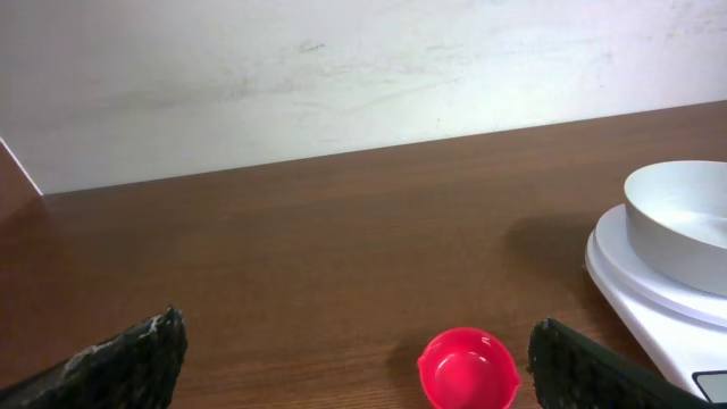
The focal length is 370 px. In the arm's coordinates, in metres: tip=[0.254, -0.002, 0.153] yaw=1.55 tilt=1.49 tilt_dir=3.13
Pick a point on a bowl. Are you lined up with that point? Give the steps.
Bowl: at (675, 189)
Going straight down, the gripper lands: below the image
Offset right in the image ≈ 0.243 m
Offset up in the image ≈ 0.200 m
Image right, in the arm's axes = (cos(yaw), sin(yaw)) = (cos(1.55), sin(1.55)) = (0.021, 1.000)
Image up, in the arm's axes = (-sin(yaw), cos(yaw)) = (-1.000, 0.021)
Move = offset right × image right + offset up × image up = 0.243 × (0.021, 1.000) + 0.200 × (-1.000, 0.021) = (-0.195, 0.247) m
Target = tip + move = (0.254, -0.002) + (-0.195, 0.247) = (0.059, 0.245) m
Distance to move = √((-0.195)² + 0.247²) = 0.315 m
Lined up (within 0.02 m)? 0.315 ≥ 0.02, so no
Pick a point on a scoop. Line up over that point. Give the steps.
Scoop: at (468, 373)
Going straight down, the gripper lands: below the image
Offset right in the image ≈ 0.048 m
Offset up in the image ≈ 0.088 m
Image right, in the arm's axes = (cos(yaw), sin(yaw)) = (cos(1.55), sin(1.55)) = (0.021, 1.000)
Image up, in the arm's axes = (-sin(yaw), cos(yaw)) = (-1.000, 0.021)
Move = offset right × image right + offset up × image up = 0.048 × (0.021, 1.000) + 0.088 × (-1.000, 0.021) = (-0.087, 0.050) m
Target = tip + move = (0.254, -0.002) + (-0.087, 0.050) = (0.167, 0.048) m
Distance to move = √((-0.087)² + 0.050²) = 0.100 m
Lined up already (within 0.02 m)? 0.100 ≥ 0.02, so no
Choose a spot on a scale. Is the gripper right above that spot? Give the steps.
Scale: at (673, 314)
Going straight down, the gripper lands: below the image
Offset right in the image ≈ 0.190 m
Offset up in the image ≈ 0.110 m
Image right, in the arm's axes = (cos(yaw), sin(yaw)) = (cos(1.55), sin(1.55)) = (0.021, 1.000)
Image up, in the arm's axes = (-sin(yaw), cos(yaw)) = (-1.000, 0.021)
Move = offset right × image right + offset up × image up = 0.190 × (0.021, 1.000) + 0.110 × (-1.000, 0.021) = (-0.106, 0.192) m
Target = tip + move = (0.254, -0.002) + (-0.106, 0.192) = (0.148, 0.190) m
Distance to move = √((-0.106)² + 0.192²) = 0.219 m
Lined up (within 0.02 m)? 0.219 ≥ 0.02, so no
